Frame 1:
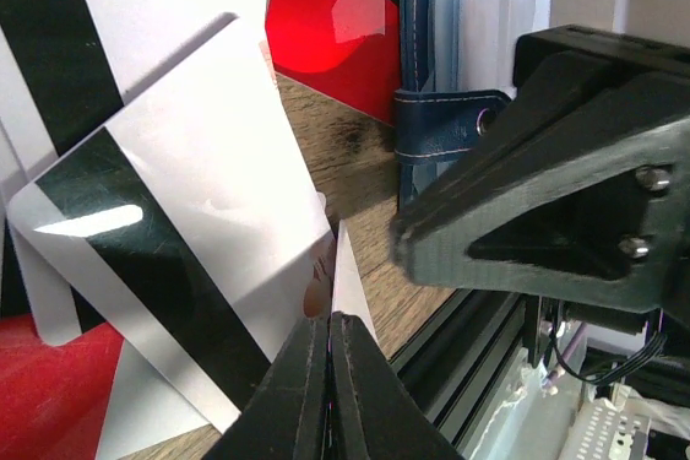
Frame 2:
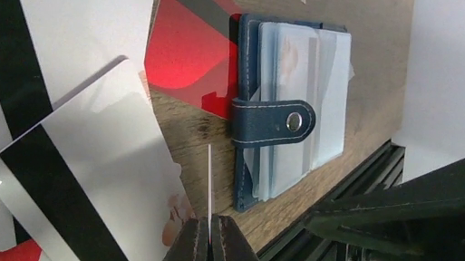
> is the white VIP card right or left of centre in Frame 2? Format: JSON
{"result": "left"}
